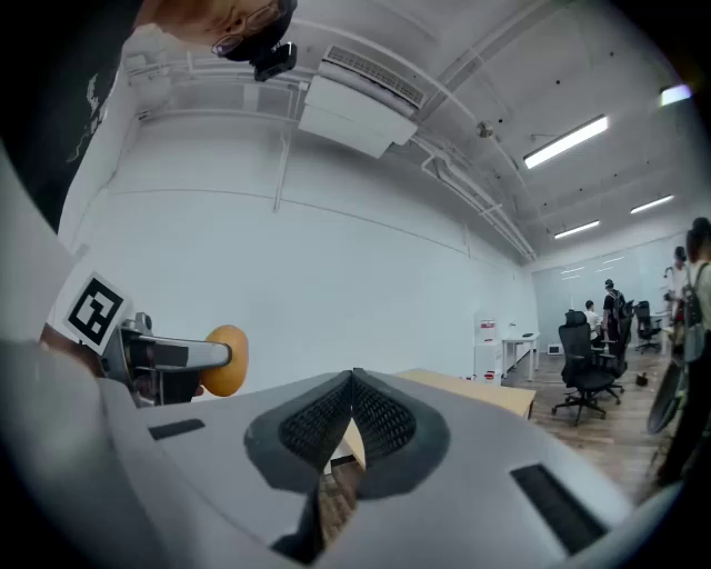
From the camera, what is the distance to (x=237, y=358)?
154 millimetres

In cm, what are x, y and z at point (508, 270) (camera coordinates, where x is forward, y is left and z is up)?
(282.3, -322.6, 29.2)

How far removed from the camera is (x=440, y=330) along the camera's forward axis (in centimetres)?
157.2

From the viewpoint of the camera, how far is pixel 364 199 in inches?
56.59

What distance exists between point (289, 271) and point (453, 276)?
1.763m

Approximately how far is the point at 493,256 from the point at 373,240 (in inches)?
103.09

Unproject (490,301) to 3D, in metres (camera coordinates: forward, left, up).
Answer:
(2.186, -2.088, -0.269)

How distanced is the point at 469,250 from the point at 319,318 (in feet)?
7.306

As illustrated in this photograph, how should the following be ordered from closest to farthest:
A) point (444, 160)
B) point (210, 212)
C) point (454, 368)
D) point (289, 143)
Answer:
point (210, 212) < point (289, 143) < point (444, 160) < point (454, 368)

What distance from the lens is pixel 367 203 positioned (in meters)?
1.440

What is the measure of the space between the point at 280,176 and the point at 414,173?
66.03 inches

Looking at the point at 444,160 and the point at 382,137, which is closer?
the point at 382,137

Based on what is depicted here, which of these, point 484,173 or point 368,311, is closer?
point 368,311

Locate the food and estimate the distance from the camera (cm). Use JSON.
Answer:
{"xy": [237, 362], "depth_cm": 15.2}

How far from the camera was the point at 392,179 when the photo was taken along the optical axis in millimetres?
1669

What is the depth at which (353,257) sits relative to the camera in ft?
4.218

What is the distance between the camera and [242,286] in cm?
92.0

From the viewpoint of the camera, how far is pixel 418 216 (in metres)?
1.722
